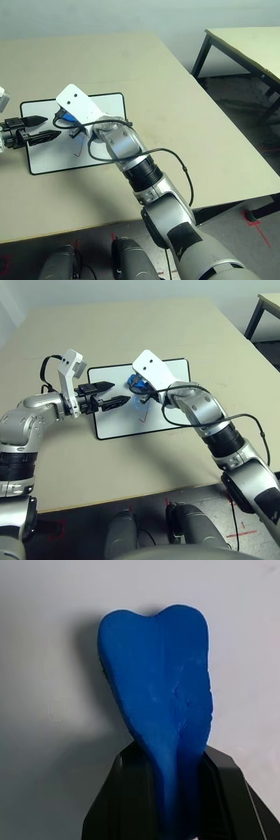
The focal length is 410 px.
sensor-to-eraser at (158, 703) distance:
12.6 centimetres
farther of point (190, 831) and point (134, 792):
point (190, 831)
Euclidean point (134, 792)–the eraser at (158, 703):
3.6 centimetres
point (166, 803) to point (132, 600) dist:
9.5 centimetres
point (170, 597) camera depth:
17.5 centimetres
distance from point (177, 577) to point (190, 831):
10.7 centimetres
